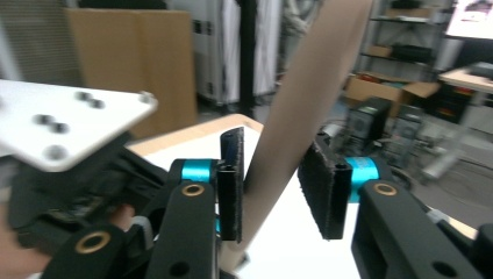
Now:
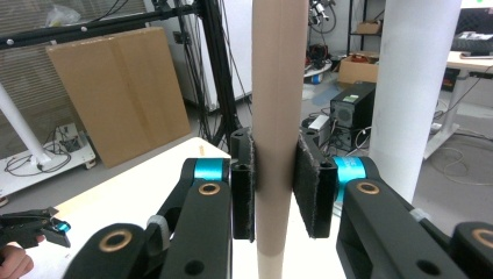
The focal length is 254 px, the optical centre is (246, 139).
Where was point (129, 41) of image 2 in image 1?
[153, 18]
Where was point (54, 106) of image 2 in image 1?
[55, 74]
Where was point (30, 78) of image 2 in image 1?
[37, 40]
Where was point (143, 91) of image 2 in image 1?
[157, 72]
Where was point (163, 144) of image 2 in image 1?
[166, 132]
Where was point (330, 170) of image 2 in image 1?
on the gripper
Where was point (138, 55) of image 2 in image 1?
[159, 34]
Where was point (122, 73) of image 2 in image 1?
[140, 50]
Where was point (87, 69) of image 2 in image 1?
[105, 38]
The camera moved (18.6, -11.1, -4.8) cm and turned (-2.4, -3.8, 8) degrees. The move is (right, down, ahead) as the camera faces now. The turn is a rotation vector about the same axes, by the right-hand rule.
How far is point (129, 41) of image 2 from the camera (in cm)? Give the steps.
In image 1: (153, 18)
Lens distortion: small
Without the rotation = (153, 18) rotated by (2.4, 3.8, -8) degrees = (154, 21)
Disparity in x = 154 - 129 = 25 px
Pixels from centre = 154 - 246 = -92 px
Depth = (focal length × move right - pixels from centre × move ahead) / disparity = (254 × 18.6 - (-92) × (-4.8)) / 25 = (4724.4 - 441.6) / 25 = 4282.8 / 25 = 171.3 cm
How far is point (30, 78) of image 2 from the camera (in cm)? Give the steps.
In image 1: (37, 40)
Lens distortion: small
Without the rotation = (37, 40) rotated by (2.4, 3.8, -8) degrees = (49, 61)
Disparity in x = 49 - 30 = 19 px
Pixels from centre = 49 - 246 = -197 px
Depth = (focal length × move right - pixels from centre × move ahead) / disparity = (254 × 18.6 - (-197) × (-4.8)) / 19 = (4724.4 - 945.6) / 19 = 3778.8 / 19 = 198.9 cm
